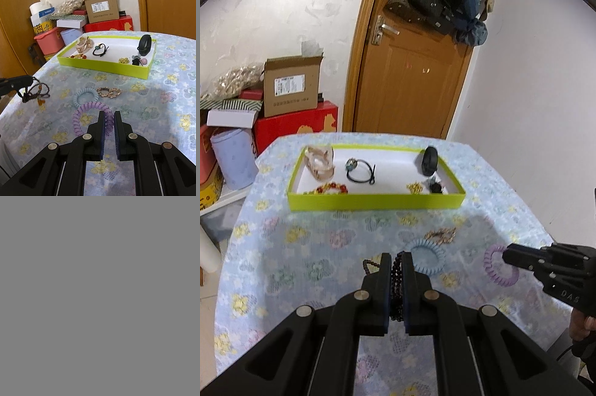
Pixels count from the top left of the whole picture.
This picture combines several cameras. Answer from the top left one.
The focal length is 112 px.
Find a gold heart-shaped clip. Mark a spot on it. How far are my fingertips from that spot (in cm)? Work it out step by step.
Where the fingertips would meet: at (109, 117), depth ≈ 12.9 cm
Gold heart-shaped clip: at (109, 92), depth ≈ 22.0 cm
Forward = object depth - fingertip depth = 22.0 - 12.9 = 9.1 cm
Right of the fingertips ≈ 0.0 cm
Down from the fingertips ≈ -2.3 cm
Straight-line distance = √(forward² + right² + down²) = √(9.1² + 0.0² + (-2.3)²) = 9.4 cm
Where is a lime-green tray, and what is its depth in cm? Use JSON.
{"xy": [109, 69], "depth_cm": 25.5}
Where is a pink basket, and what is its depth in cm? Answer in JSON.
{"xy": [49, 41], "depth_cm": 78.0}
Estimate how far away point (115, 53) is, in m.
0.324
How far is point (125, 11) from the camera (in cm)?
83.5
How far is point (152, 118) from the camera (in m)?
0.165
